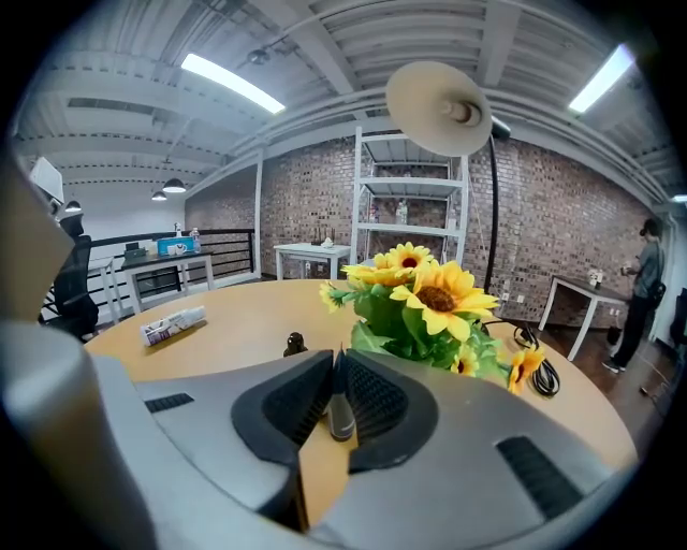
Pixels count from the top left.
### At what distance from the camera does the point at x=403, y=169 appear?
1.81 m

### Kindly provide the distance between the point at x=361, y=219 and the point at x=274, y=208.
1.74 m

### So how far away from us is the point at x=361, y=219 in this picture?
2.20 m

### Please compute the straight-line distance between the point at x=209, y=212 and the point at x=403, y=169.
5.30 m

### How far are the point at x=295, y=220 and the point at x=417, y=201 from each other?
1.93 m

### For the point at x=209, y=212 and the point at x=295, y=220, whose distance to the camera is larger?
the point at x=209, y=212

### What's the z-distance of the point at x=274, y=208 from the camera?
2.87 m

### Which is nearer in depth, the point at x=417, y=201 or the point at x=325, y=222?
the point at x=417, y=201

